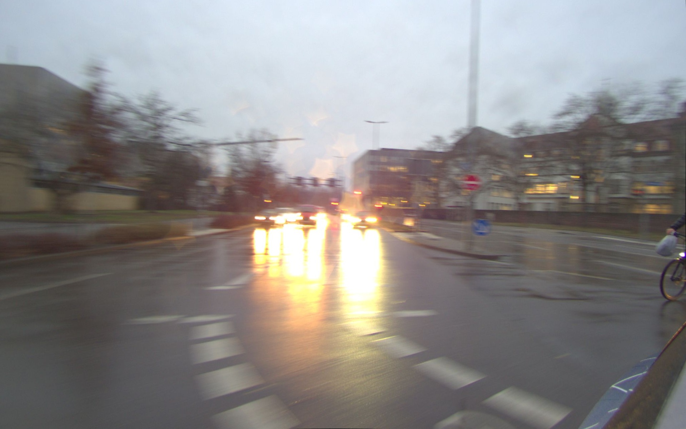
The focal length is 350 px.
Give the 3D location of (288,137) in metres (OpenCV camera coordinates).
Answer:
(-3.03, -4.26, 21.68)

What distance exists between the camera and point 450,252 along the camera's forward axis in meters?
12.9

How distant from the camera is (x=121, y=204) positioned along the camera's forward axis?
48.4m

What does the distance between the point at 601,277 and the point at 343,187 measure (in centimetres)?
6308

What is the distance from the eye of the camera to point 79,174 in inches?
488

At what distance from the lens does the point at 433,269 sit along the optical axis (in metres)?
9.05

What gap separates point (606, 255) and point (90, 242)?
18.5 m

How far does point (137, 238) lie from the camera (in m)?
15.0

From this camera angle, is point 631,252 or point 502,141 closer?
point 631,252

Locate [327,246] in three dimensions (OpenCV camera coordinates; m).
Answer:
(-0.44, 1.41, 14.20)

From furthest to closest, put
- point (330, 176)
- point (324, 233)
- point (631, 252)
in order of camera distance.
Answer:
point (330, 176)
point (324, 233)
point (631, 252)

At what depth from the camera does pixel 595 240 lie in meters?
18.7

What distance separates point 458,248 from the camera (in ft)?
42.6

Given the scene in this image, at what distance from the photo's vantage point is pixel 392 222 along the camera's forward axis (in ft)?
110

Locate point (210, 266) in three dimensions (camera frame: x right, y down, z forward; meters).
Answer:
(-3.32, 1.39, 9.19)

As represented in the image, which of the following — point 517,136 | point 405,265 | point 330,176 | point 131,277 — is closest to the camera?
point 131,277

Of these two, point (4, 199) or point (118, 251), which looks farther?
point (4, 199)

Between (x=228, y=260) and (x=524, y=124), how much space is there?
55449 mm

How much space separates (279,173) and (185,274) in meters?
73.2

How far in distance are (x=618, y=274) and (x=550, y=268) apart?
139 centimetres

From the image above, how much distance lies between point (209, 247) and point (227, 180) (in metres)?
56.9

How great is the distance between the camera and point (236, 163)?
7364 cm

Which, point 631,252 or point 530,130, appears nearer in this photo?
point 631,252
